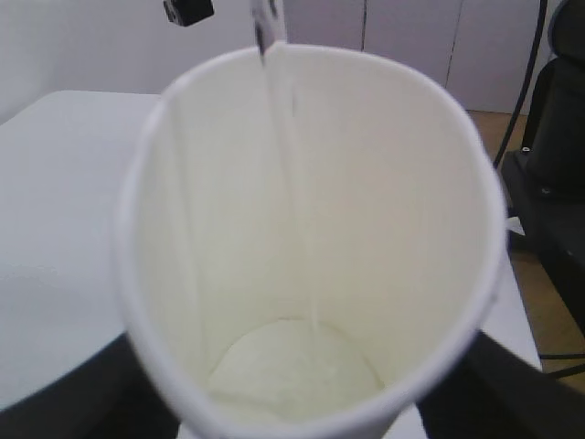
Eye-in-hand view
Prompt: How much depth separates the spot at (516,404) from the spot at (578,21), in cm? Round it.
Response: About 32 cm further away.

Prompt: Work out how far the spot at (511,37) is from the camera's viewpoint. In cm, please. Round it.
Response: The spot at (511,37) sits about 197 cm away.

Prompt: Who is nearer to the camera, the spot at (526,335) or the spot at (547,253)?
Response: Closer: the spot at (526,335)

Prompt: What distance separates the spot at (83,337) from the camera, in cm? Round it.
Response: Looks like 33 cm.

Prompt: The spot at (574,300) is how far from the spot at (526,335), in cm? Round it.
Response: Straight line: 7 cm.

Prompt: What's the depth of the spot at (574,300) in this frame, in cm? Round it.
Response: Estimated at 36 cm.

